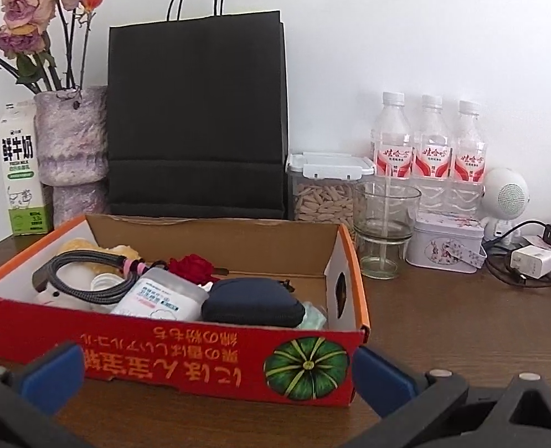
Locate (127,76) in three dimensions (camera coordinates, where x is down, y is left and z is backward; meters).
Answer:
(-0.210, 0.202, -0.527)

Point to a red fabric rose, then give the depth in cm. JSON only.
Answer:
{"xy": [194, 264], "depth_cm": 42.8}

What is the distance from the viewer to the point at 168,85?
52.6 centimetres

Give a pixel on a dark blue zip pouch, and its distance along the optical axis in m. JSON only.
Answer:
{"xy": [254, 306], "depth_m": 0.274}

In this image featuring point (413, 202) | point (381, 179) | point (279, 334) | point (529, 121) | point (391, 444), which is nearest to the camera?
point (391, 444)

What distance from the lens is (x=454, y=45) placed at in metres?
0.568

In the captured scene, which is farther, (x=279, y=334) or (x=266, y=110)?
(x=266, y=110)

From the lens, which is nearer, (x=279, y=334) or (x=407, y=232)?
(x=279, y=334)

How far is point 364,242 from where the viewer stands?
502 millimetres

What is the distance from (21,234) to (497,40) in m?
0.871

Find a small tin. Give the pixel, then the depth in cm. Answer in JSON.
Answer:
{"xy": [445, 242], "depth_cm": 52.1}

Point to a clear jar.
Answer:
[384, 227]

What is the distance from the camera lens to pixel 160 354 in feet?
0.907

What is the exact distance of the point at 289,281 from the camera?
481mm

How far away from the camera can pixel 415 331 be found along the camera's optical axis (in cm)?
38.9

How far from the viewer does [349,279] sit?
1.179ft

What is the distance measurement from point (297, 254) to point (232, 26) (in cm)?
30.2

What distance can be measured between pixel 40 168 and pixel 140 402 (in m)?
0.448

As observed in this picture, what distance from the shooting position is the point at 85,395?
0.910 feet

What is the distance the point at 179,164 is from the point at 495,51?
0.534 m

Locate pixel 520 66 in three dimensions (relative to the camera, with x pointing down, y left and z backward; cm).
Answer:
(-26.2, -41.4, -56.2)
